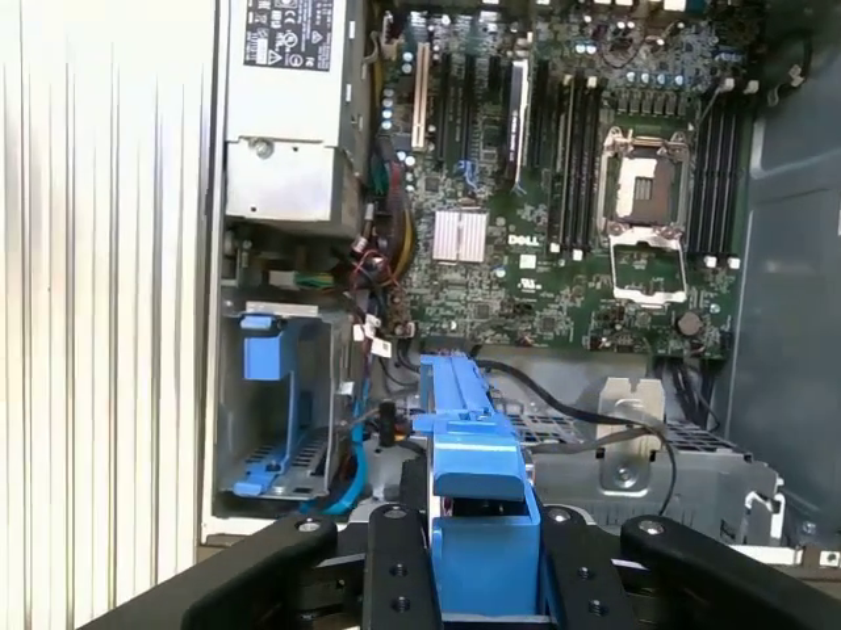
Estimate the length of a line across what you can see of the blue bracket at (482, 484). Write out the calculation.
Actual size ≈ 2.1 cm
Endpoints: (433, 491), (528, 478)
Size in pixels = sqrt((528 - 433)^2 + (491 - 478)^2) = 96 px
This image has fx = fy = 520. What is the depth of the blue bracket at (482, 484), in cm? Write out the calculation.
Distance = focal length * actual size / size in pixels = 520 * 2.1 / 96 = 11.4 cm
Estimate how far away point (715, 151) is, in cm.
44.9
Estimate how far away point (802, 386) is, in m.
0.371
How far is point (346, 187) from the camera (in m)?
0.350
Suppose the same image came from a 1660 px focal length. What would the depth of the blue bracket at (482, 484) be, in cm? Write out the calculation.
Distance = focal length * actual size / size in pixels = 1660 * 2.1 / 96 = 36.3 cm
